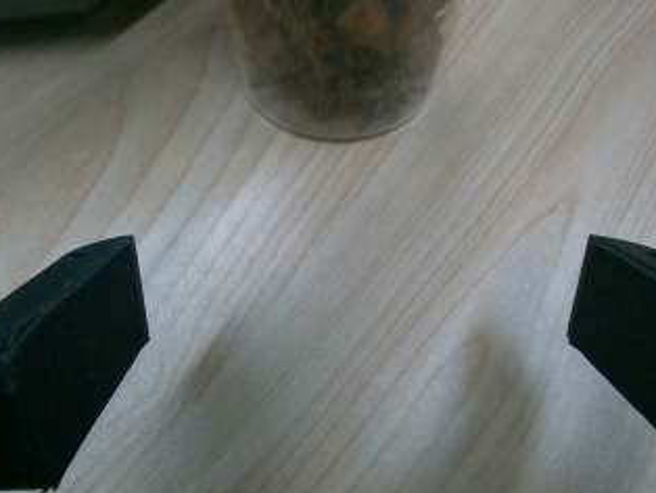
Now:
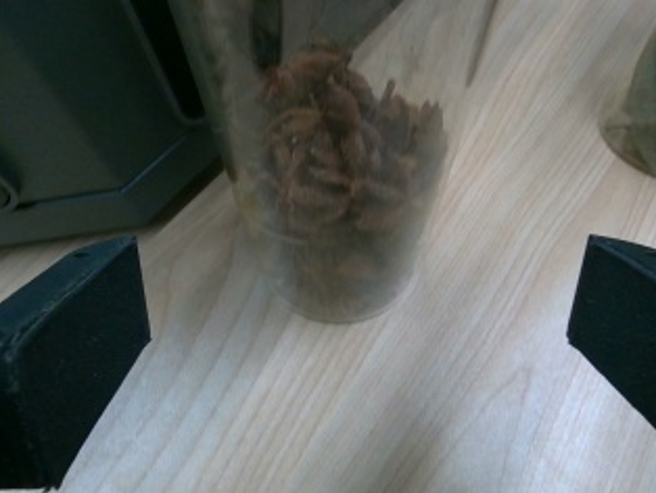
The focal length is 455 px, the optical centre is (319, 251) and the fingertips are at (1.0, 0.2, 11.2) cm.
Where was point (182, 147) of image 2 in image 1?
out of view
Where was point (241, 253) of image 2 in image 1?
[216, 65]
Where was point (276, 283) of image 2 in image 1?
[260, 96]
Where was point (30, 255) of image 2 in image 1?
out of view
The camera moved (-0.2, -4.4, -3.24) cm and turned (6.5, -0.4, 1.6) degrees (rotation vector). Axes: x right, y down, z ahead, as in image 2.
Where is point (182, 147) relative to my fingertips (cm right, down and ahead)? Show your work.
Match in image 1: out of view, so can't triangulate
Depth by eye ≈ 16.9 cm
Right of the camera = (x − centre x) × depth ÷ focal length = (182 − 319) × 16.9 ÷ 455 = -5.1 cm
Down from the camera = (y − centre y) × depth ÷ focal length = (147 − 251) × 16.9 ÷ 455 = -3.9 cm
From the fingertips = (right, down, depth) − fingertips = (-5.1, -3.9, 16.9) − (1.0, 0.2, 11.2) = (-6.1, -4.1, 5.7) cm
Between the fingers? no
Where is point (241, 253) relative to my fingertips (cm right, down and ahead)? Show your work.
Match in image 1: (216, 65)
Lens distortion: small
Corrected for the turn = (216, 65) rotated by (-6.5, 0.4, -1.6) degrees = (219, 126)
Parallax in y = 126 − 253 = -127 px
Pixels from centre = 126 − 251 = -125 px
Depth = (focal length × move down − pixels from centre × move ahead) ÷ parallax = (455 × (-4.4) − (-125) × (-3.24)) ÷ (-127) = (-2002 − 405) ÷ (-127) = -2407 ÷ (-127) = 19.0 cm
Right of the camera = (x − centre x) × depth ÷ focal length = (241 − 319) × 19.0 ÷ 455 = -3.3 cm
Down from the camera = (y − centre y) × depth ÷ focal length = (253 − 251) × 19.0 ÷ 455 = 0.1 cm
From the fingertips = (right, down, depth) − fingertips = (-3.3, 0.1, 19.0) − (1.0, 0.2, 11.2) = (-4.3, -0.1, 7.8) cm
Between the fingers? no
